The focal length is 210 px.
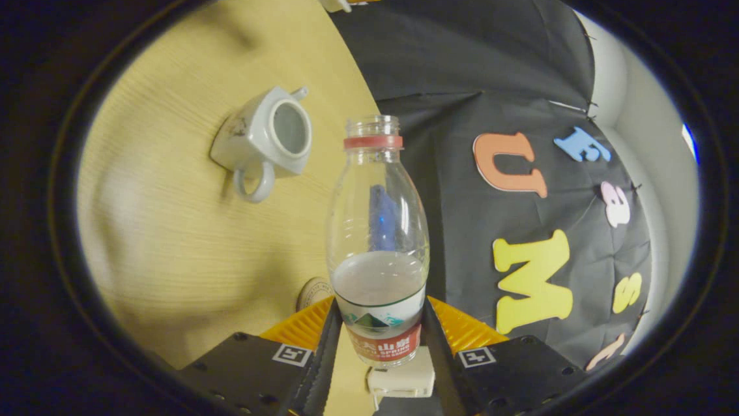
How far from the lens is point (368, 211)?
0.089m

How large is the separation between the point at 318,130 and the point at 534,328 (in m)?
0.709

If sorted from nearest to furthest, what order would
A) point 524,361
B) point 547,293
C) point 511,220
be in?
point 524,361 → point 547,293 → point 511,220

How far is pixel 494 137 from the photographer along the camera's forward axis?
0.671 meters

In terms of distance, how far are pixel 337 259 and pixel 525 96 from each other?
1080 mm

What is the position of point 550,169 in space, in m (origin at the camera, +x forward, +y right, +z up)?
(0.579, 0.673, 0.183)

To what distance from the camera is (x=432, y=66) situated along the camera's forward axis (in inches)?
26.42

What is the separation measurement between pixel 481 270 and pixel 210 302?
1.897 ft

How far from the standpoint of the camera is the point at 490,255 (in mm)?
507

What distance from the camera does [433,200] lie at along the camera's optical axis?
0.638m

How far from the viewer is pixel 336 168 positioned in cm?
35.1

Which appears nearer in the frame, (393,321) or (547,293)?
(393,321)

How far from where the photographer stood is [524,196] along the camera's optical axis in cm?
57.2

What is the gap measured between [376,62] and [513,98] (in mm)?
605

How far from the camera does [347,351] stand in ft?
0.904

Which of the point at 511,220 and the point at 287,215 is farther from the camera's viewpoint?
the point at 511,220

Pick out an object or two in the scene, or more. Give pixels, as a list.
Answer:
- water bottle (378, 243)

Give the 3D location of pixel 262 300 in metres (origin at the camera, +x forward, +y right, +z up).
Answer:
(0.161, -0.099, -0.092)
